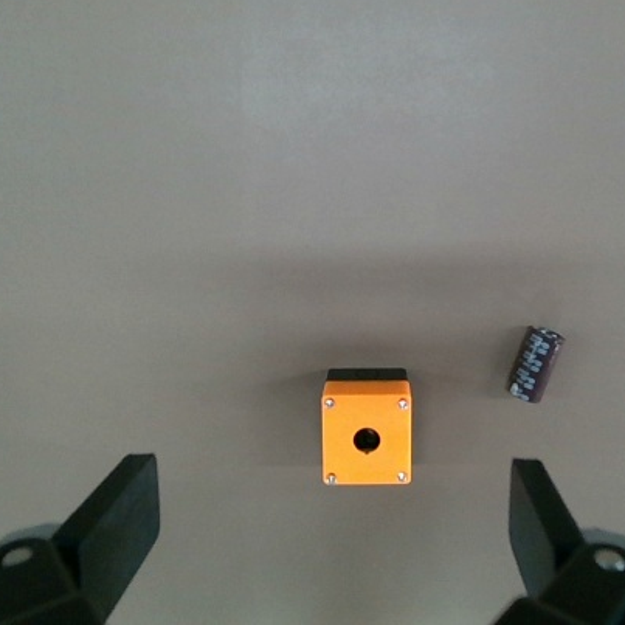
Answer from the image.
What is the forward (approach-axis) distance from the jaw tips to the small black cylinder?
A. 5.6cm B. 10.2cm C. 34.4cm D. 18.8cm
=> C.
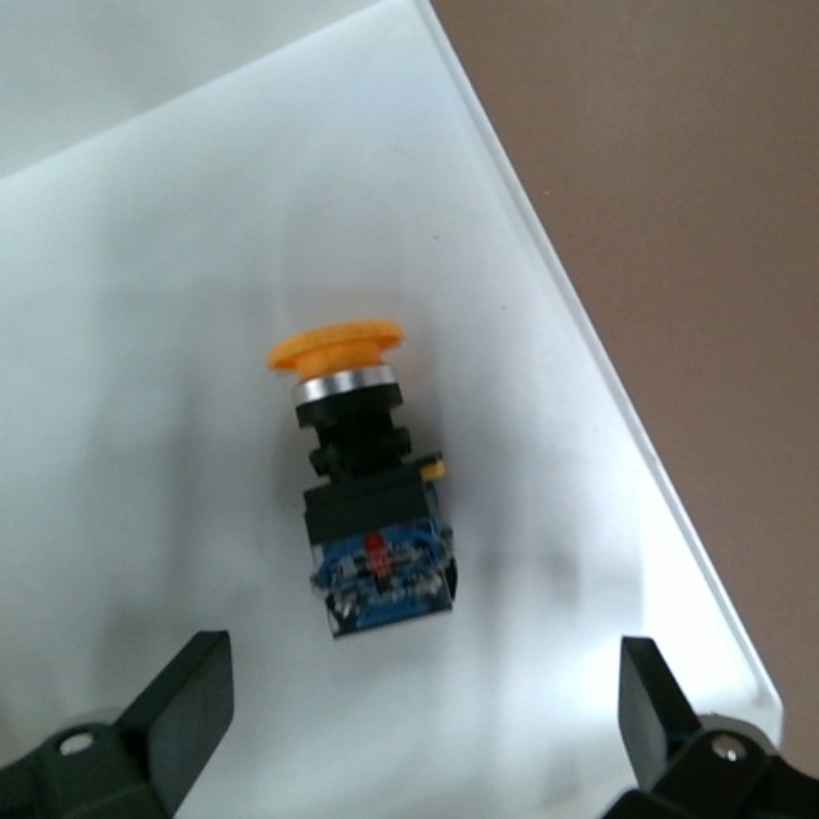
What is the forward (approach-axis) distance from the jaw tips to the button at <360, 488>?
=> 3.0cm.
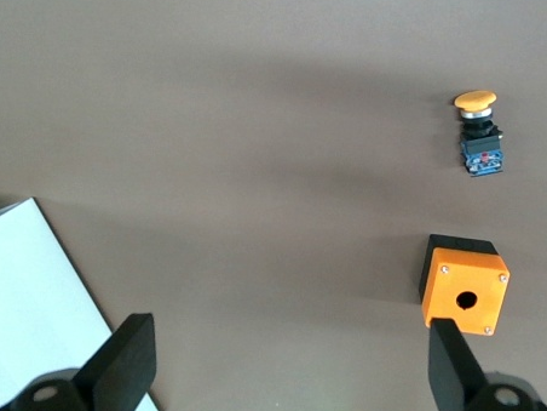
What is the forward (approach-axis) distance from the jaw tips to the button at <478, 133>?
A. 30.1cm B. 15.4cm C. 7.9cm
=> A.
